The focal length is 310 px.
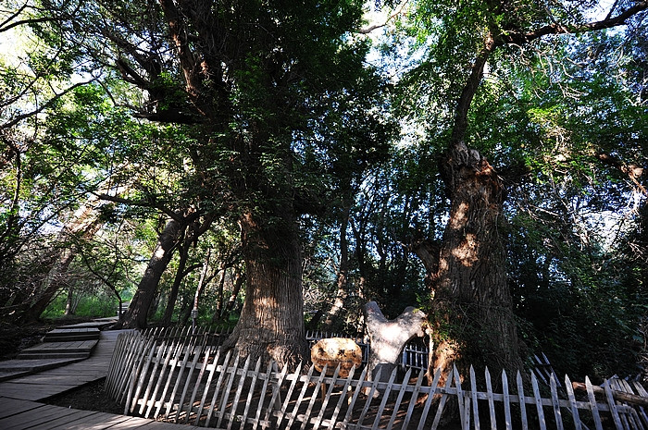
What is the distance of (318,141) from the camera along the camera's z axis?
8164 millimetres

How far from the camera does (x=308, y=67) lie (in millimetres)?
7680

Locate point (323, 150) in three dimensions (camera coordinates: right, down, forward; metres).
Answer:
(-0.01, -1.77, 8.35)

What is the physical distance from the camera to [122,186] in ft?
32.8

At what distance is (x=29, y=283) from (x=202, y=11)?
30.3ft

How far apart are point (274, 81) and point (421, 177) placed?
5.43 m

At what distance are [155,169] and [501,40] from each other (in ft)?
32.8

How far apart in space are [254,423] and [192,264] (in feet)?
43.3

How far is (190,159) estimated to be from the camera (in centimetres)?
908

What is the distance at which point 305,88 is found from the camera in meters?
7.73

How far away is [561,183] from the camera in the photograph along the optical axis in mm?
7336

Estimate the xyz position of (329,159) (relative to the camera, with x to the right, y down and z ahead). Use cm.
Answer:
(14, -153, 840)

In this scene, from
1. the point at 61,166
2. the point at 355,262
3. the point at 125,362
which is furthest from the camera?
the point at 355,262

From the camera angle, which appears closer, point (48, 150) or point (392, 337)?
point (392, 337)

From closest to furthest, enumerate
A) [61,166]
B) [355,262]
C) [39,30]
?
1. [39,30]
2. [61,166]
3. [355,262]

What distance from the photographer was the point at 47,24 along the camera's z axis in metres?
8.09

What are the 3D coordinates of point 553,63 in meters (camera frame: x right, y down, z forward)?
(5.63, -3.73, 7.50)

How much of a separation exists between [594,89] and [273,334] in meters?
9.64

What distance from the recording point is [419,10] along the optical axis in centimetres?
815

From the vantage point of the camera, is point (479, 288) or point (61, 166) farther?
point (61, 166)

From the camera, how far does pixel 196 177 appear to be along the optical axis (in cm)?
731

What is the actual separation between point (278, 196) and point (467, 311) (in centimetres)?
456

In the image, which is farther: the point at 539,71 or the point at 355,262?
the point at 355,262
